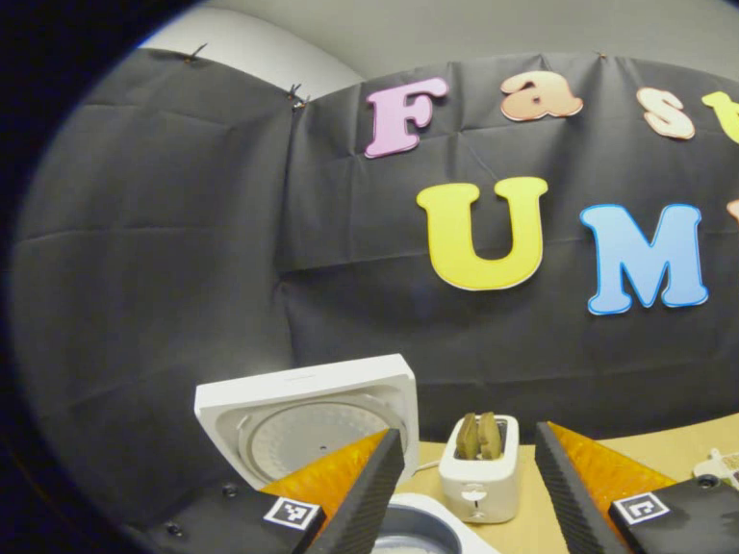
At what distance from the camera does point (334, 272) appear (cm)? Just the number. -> 92.5
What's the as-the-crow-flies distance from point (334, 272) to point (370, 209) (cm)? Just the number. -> 23.6
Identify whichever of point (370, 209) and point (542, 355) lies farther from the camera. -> point (370, 209)
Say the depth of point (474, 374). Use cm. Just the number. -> 72.5
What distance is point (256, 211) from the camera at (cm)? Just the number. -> 96.5
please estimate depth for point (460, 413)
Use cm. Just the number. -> 74.0
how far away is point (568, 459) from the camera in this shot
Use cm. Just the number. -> 8.1
